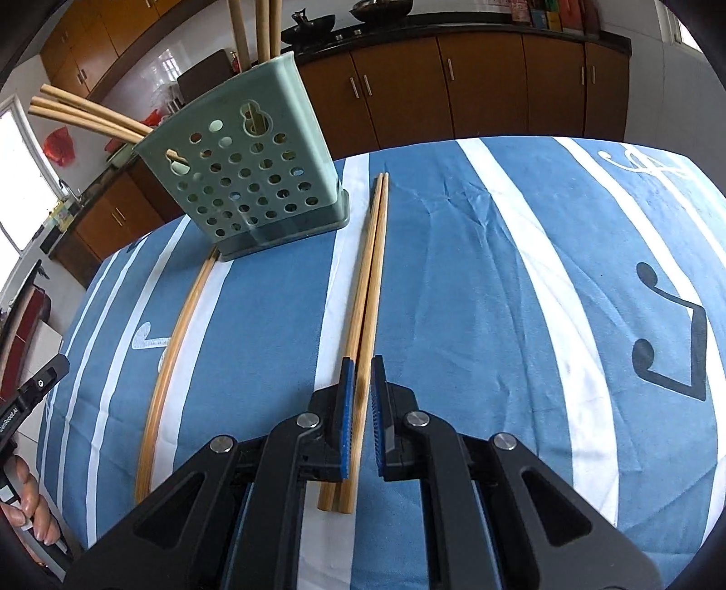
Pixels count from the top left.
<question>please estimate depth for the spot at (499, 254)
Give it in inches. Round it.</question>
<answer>approximately 7 inches</answer>
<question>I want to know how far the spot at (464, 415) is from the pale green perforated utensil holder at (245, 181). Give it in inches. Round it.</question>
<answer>approximately 8 inches</answer>
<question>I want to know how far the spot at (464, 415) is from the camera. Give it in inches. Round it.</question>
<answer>approximately 5 inches</answer>
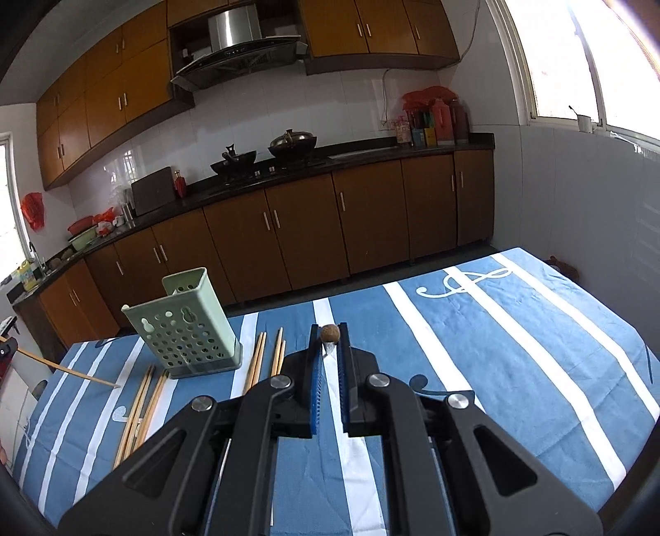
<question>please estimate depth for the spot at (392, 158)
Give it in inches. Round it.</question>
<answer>approximately 52 inches</answer>
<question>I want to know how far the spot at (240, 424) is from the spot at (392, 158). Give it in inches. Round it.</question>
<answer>approximately 58 inches</answer>
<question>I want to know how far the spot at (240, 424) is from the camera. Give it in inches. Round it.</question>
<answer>approximately 2 inches</answer>
